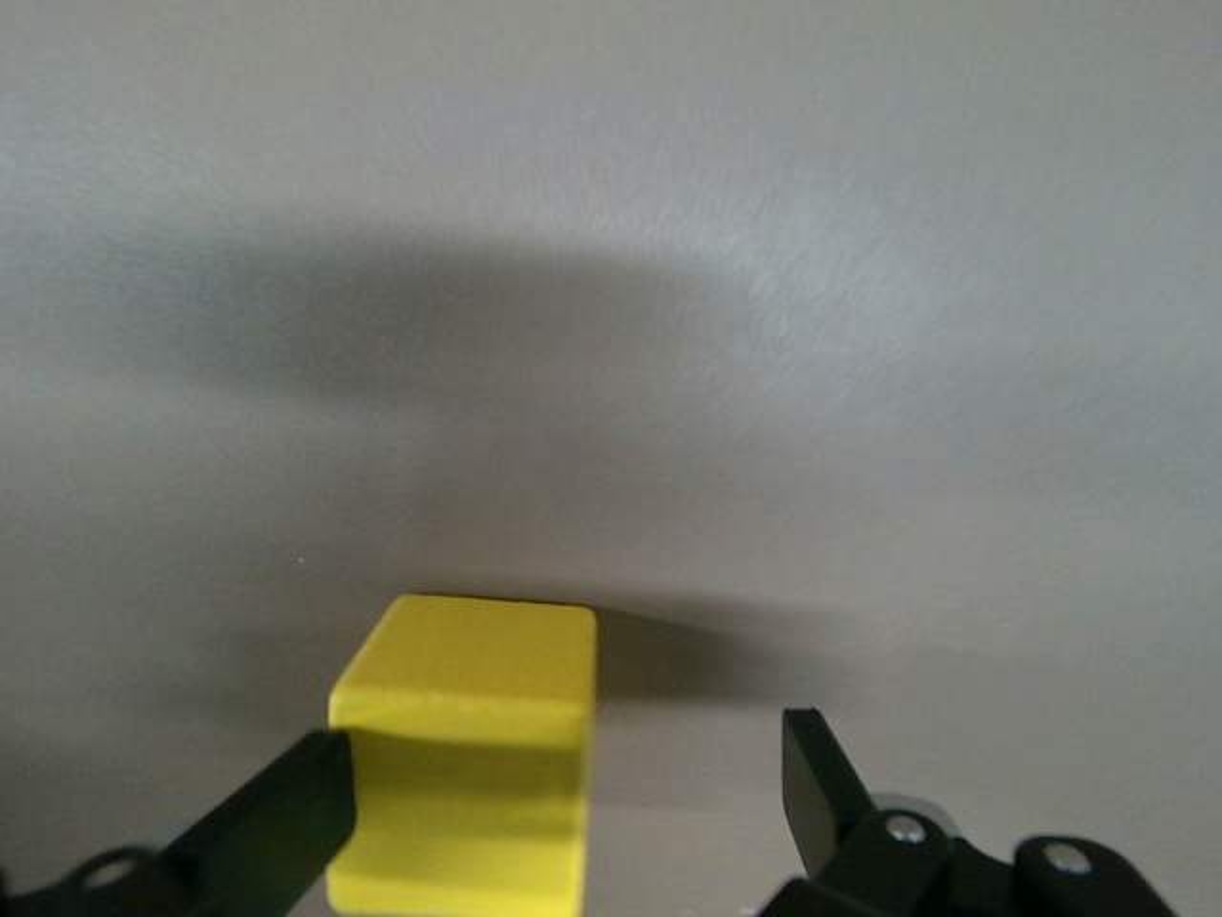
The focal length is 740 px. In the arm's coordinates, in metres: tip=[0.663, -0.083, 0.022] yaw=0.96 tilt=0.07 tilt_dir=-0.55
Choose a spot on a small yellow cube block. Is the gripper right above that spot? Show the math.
Small yellow cube block: pixel (464, 749)
Where the gripper would land: (567, 730)
Error right in the picture ~ -0.017 m
Error up in the picture ~ 0.011 m, ignoring height (the point only appears below the landing spot because of the viewpoint)
Picture right, in the arm's axes = (cos(yaw), sin(yaw)) = (cos(0.96), sin(0.96)) = (0.574, 0.819)
Picture up, in the arm's axes = (-sin(yaw), cos(yaw)) = (-0.819, 0.574)
Move = error right * picture right + error up * picture up = -0.017 * (0.574, 0.819) + 0.011 * (-0.819, 0.574) = (-0.019, -0.008) m
Target = tip + move = (0.663, -0.083) + (-0.019, -0.008) = (0.644, -0.091) m
Distance to move = sqrt((-0.019)**2 + (-0.008)**2) = 0.021 m
Lined up (within 0.02 m)? 0.021 >= 0.02, so no
